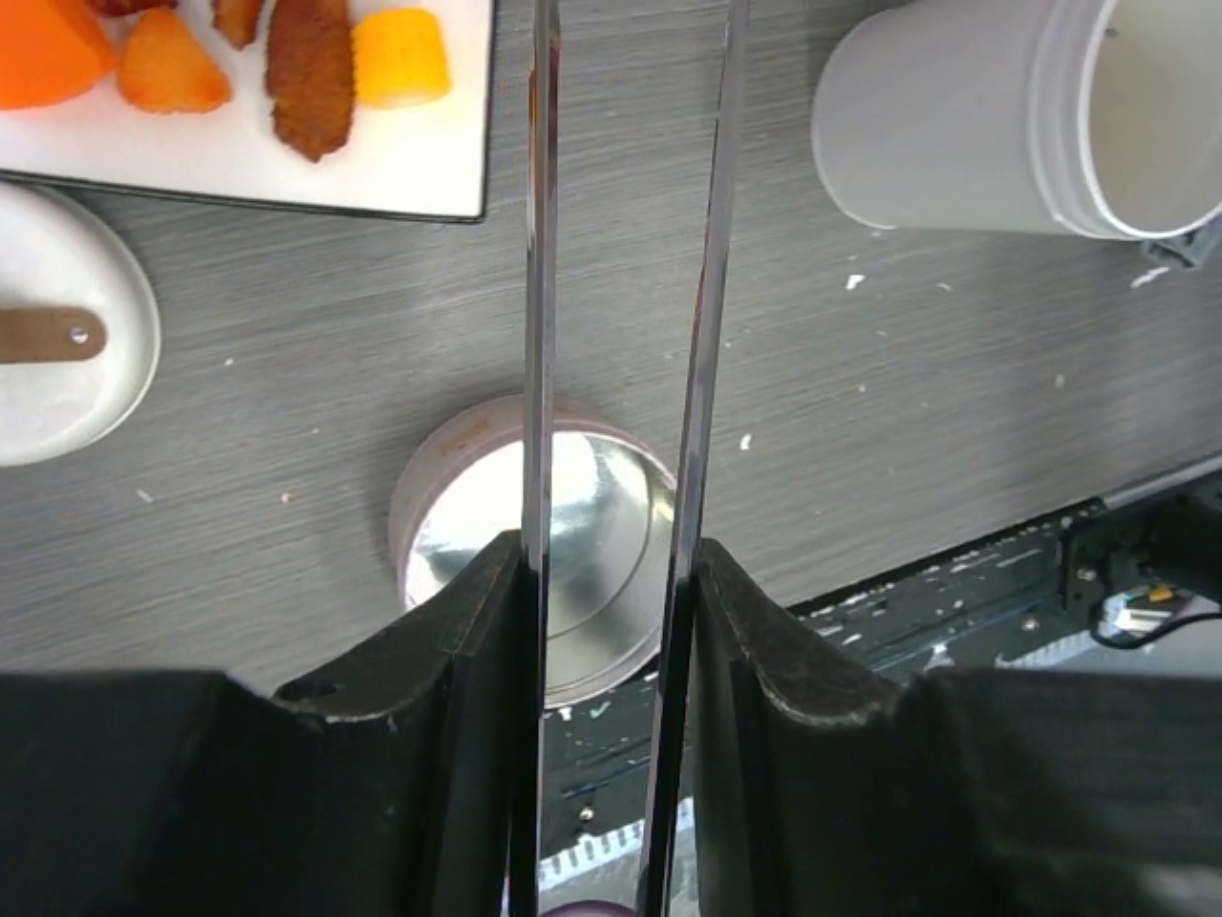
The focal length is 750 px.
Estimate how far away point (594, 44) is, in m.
0.329
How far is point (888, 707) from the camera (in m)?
0.037
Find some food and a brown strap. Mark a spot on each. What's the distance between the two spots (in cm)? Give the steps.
Food: pixel (167, 71), depth ≈ 25.8 cm
Brown strap: pixel (58, 333), depth ≈ 26.9 cm
Gap in the image plane ≈ 10.0 cm
Depth gap = 26.9 - 25.8 = 1.1 cm
Straight-line distance = √(gap in the image plane² + depth gap²) = √(10.0² + 1.1²) = 10.1 cm
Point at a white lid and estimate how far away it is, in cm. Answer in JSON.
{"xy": [62, 258], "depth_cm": 26.6}
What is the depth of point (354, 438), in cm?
34.4
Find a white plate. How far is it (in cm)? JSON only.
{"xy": [409, 161], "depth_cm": 30.0}
